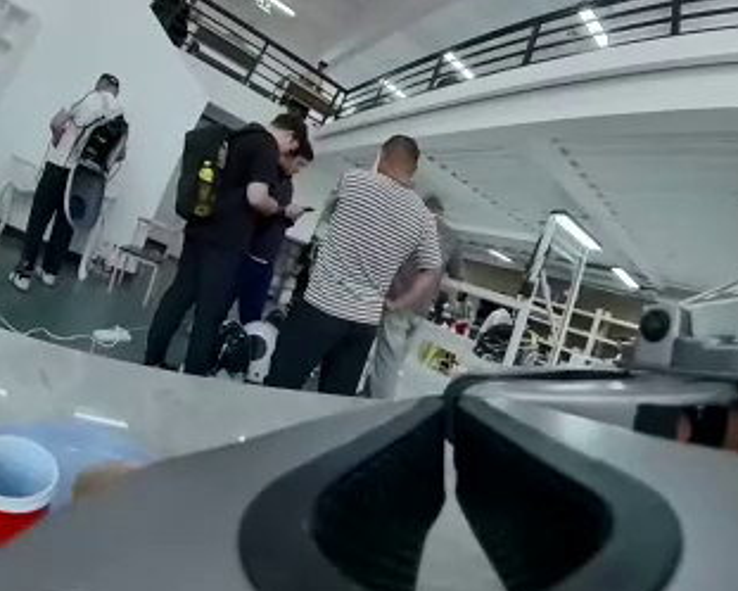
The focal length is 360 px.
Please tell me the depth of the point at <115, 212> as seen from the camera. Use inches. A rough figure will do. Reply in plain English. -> In this image, the depth of the point at <115, 212> is roughly 127 inches.
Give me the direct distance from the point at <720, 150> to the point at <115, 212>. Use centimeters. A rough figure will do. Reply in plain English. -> The direct distance between the point at <720, 150> and the point at <115, 212> works out to 529 centimeters.
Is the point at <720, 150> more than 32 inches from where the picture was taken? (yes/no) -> yes
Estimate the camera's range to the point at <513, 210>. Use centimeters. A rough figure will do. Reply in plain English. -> From the viewpoint of this photo, the point at <513, 210> is 504 centimeters away.
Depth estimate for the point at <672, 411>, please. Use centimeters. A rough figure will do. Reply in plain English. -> The range from the camera to the point at <672, 411> is 10 centimeters.
